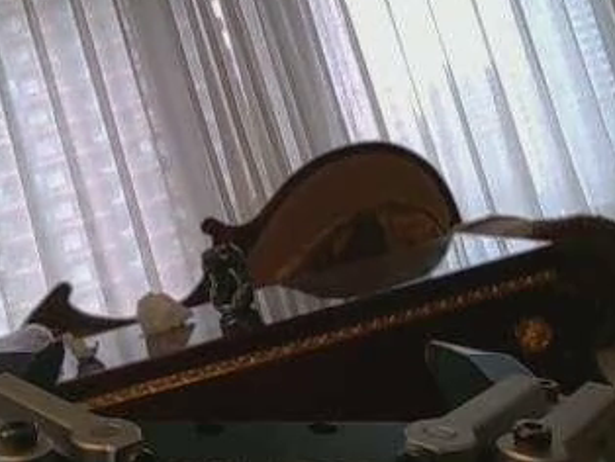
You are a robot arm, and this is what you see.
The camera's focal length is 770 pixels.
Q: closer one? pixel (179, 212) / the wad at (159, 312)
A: the wad at (159, 312)
